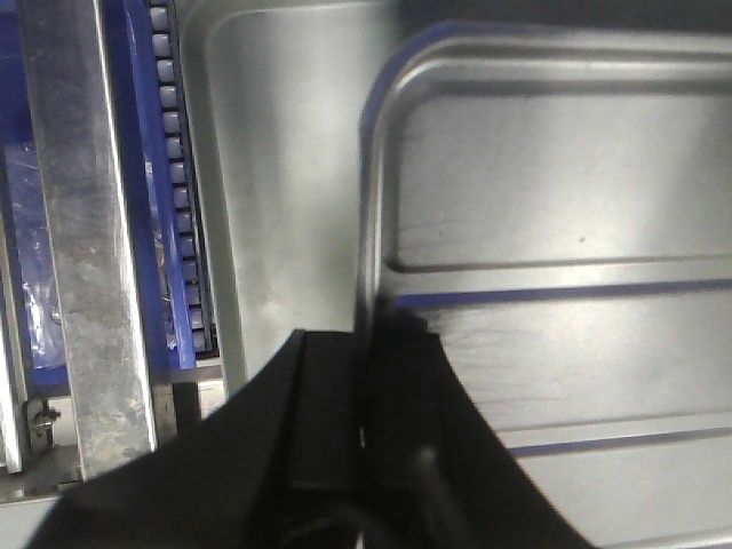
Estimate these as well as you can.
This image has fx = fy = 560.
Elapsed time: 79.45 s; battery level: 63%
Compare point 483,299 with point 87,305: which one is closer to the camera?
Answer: Point 483,299.
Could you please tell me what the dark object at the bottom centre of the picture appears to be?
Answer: The gripper's black fingers
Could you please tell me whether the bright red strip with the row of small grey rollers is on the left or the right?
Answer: The strip with the small grey rollers is on the left, but it is blue rather than red.
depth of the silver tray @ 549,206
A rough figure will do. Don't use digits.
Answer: Five inches.
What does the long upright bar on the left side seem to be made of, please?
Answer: It seems to be made of bare, scuffed metal.
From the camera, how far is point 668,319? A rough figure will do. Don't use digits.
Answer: Five inches.
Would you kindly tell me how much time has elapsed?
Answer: The elapsed time is 79.45 s.
